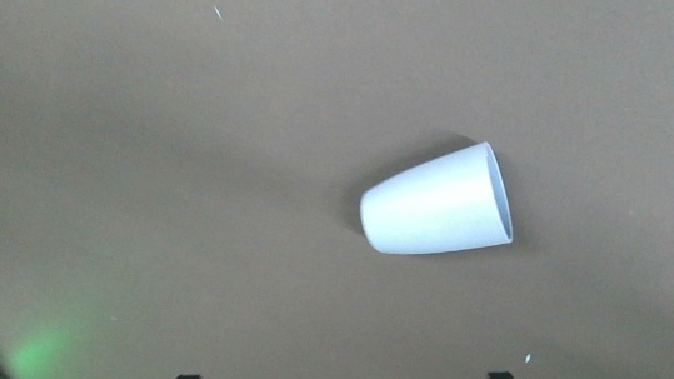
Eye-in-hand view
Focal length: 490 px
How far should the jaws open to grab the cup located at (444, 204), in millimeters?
Something like 69 mm.
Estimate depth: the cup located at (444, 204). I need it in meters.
0.349 m or so.
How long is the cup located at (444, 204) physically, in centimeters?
About 11.8 cm, I think.
